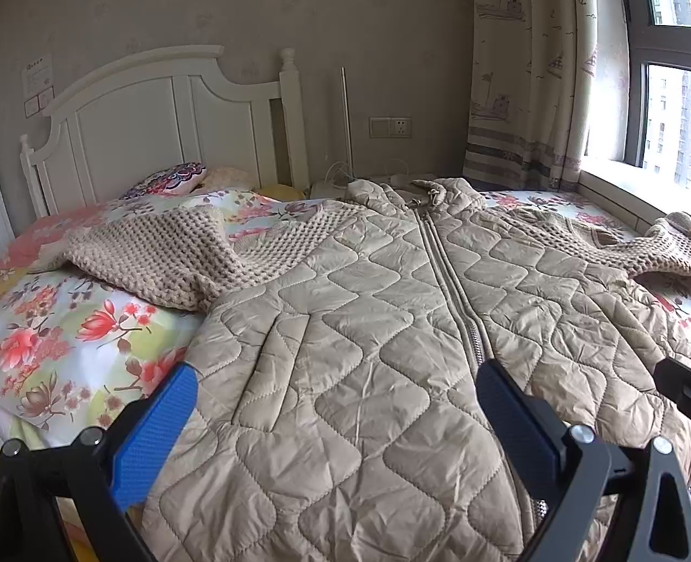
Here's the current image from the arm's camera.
The range from the camera to the bed at 54,347 is 264 millimeters.
The distance from the camera to the quilted beige jacket at 366,347 exceeds that to the spot at 396,485 by 106 millimeters.
In terms of distance to the camera, between the spot at 521,179 and the white headboard at 157,124 the larger belongs to the white headboard at 157,124.
The spot at 243,304 sits 331 millimeters from the camera.
Relative to the camera, the spot at 313,467 sits at a depth of 190 millimeters.
Of the spot at 345,157 and the spot at 426,258, the more distant from the viewpoint is the spot at 345,157.
The spot at 109,151 has a depth from the camera of 1151 millimeters.
The vector from the white headboard at 157,124 to the bed at 54,347 has a length of 1207 millimeters.
